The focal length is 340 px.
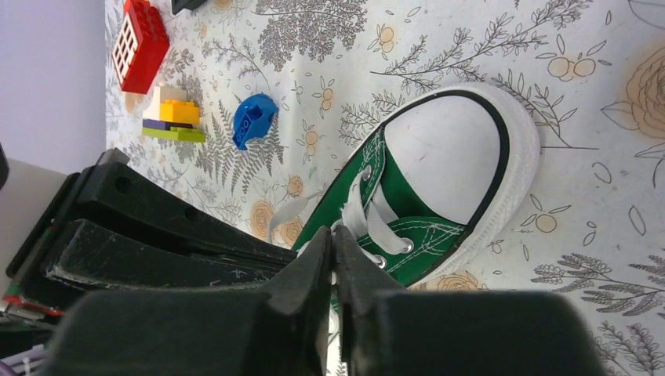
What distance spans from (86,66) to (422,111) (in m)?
0.72

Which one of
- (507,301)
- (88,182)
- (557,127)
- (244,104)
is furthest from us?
(244,104)

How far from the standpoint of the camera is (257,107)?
298 mm

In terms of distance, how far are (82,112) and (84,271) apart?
2.239 feet

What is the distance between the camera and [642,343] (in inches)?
5.90

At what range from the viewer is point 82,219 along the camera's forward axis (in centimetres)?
12.8

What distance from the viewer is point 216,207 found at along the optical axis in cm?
37.5

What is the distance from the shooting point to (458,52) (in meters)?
0.20

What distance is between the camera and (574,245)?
16.4 centimetres

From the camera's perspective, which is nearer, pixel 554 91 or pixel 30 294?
pixel 30 294

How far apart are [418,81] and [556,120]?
81mm

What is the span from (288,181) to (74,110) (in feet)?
1.93

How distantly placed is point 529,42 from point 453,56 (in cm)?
4.0

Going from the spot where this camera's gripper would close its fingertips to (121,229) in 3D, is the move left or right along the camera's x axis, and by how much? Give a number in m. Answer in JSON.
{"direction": "left", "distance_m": 0.092}

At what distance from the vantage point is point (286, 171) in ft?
0.97

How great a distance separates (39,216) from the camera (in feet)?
0.45

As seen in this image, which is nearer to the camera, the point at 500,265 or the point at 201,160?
the point at 500,265

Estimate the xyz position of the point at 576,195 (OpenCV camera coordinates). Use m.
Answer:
(0.116, 0.002, 0.162)

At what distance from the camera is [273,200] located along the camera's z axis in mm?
311

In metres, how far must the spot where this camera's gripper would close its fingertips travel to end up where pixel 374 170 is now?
0.06

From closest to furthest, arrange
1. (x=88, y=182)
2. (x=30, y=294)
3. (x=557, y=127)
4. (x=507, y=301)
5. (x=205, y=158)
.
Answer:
(x=507, y=301)
(x=30, y=294)
(x=88, y=182)
(x=557, y=127)
(x=205, y=158)

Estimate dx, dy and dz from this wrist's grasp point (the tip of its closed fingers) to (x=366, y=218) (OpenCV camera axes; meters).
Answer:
(0.017, -0.004, 0.032)

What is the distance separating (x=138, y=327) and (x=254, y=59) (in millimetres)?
321

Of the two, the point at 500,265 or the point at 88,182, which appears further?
the point at 500,265

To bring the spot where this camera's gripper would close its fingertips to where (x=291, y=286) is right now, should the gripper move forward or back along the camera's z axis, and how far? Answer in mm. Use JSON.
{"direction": "back", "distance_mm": 67}

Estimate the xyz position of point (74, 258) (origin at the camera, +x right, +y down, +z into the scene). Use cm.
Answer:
(-9.5, 2.4, 12.1)

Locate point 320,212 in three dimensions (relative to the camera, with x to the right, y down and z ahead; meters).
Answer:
(-0.010, 0.014, 0.231)
